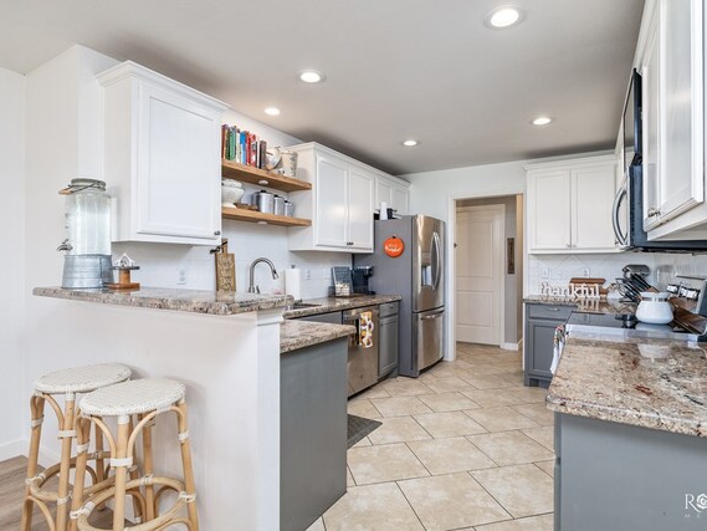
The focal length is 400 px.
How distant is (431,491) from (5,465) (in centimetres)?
256

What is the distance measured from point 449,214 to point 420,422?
8.97 feet

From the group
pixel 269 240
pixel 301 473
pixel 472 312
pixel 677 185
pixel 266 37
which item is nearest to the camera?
pixel 677 185

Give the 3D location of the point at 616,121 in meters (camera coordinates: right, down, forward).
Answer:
(2.19, -1.20, 3.28)

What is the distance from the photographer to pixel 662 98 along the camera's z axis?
1.30m

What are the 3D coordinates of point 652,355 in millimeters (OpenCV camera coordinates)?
(1154, 345, 1520)

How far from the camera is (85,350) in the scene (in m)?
2.09

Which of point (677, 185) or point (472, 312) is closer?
point (677, 185)

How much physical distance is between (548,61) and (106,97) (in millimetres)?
2571

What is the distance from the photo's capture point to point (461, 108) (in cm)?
305

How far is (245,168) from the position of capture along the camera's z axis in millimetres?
2861

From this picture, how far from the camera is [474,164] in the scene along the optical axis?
4.74m

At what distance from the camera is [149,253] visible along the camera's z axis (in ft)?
8.18

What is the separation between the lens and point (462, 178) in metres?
4.88

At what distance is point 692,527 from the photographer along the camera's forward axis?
885 millimetres

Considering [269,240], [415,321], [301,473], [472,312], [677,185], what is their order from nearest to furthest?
1. [677,185]
2. [301,473]
3. [269,240]
4. [415,321]
5. [472,312]

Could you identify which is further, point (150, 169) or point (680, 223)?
point (150, 169)

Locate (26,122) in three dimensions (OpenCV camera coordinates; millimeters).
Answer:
(-2079, -909, 2520)

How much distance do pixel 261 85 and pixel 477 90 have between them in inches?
58.0

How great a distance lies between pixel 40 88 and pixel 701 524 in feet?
11.5

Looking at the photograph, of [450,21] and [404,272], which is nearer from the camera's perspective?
[450,21]

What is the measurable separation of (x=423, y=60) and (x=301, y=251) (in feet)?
6.91

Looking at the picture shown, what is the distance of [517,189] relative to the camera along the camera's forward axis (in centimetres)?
455
